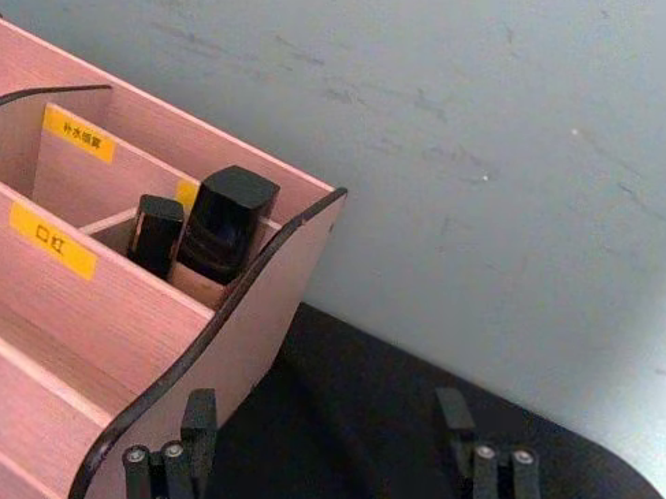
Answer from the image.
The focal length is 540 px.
**Question:** From the camera's point of view, which is nearer: the spot at pixel [588, 274] or the spot at pixel [44, 152]?
**Answer:** spot at pixel [44, 152]

**Question:** what is distance between the spot at pixel [493, 186] and the spot at pixel [405, 323]
Use metres. Number only.
**Answer:** 0.131

**Question:** Estimate the extra distance from the camera to the spot at pixel [405, 323] compared with the spot at pixel [41, 336]. Use metres. Number only.
**Answer:** 0.195

**Question:** Can you tell how far the spot at pixel [525, 338] is from the camera, in metres? Number only.
**Answer:** 0.425

**Question:** Where along the depth axis is the spot at pixel [493, 186], counting from the camera, in metres? Number only.
**Answer:** 0.386

